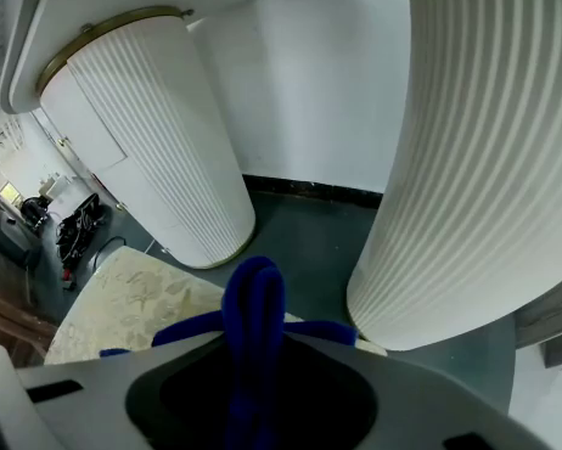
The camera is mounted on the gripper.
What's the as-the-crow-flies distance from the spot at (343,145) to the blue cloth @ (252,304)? 645 mm.
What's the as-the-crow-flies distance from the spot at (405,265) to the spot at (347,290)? 311 mm.
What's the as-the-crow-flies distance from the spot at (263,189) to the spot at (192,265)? 494 mm.
